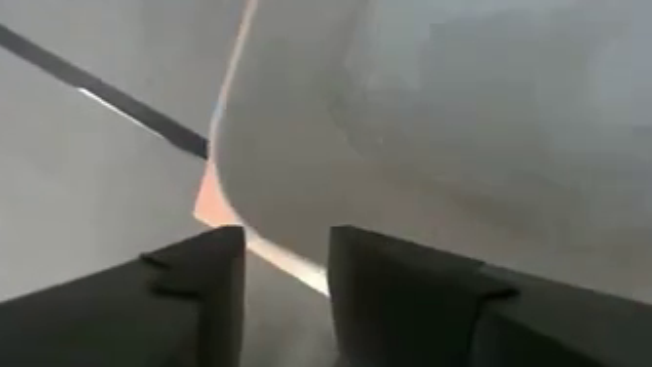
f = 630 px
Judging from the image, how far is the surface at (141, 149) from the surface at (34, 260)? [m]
0.79m.
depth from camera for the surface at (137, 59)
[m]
1.41m.
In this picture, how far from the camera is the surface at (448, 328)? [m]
0.07m.
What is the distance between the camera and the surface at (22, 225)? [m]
1.97m.
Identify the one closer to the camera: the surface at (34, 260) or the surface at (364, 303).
The surface at (364, 303).
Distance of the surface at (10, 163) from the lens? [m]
1.82m.
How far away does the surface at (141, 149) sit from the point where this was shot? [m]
1.58m.
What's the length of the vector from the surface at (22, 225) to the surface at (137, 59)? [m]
0.90m.
